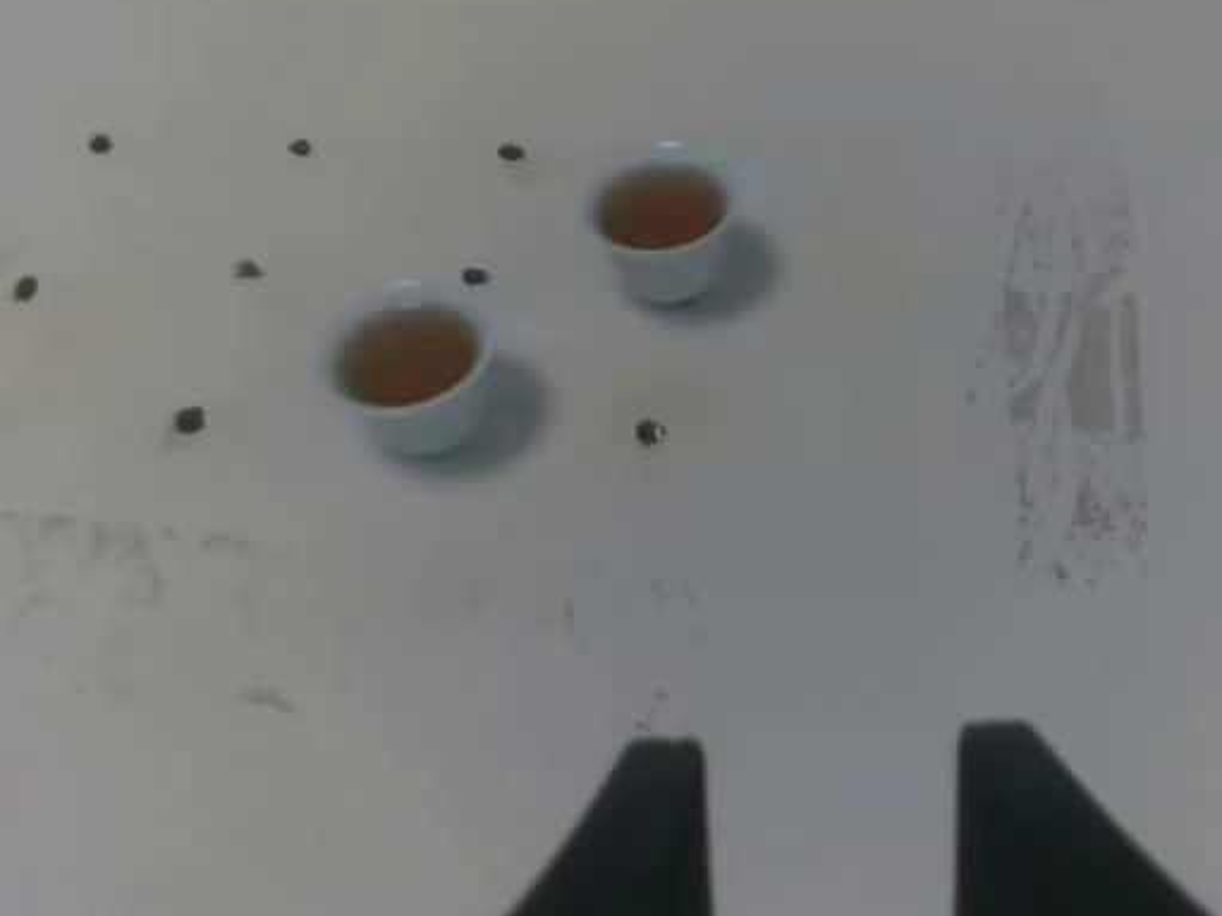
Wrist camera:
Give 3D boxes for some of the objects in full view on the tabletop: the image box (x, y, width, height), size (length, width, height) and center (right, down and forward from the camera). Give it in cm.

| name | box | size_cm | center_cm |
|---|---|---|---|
| small white cup | [325, 280, 168, 177] | [4.9, 3.7, 3.1] | [-5.7, -1.6, 47.9] |
| small white cup | [586, 143, 151, 163] | [4.8, 4.5, 4.4] | [2.1, -7.6, 50.6] |

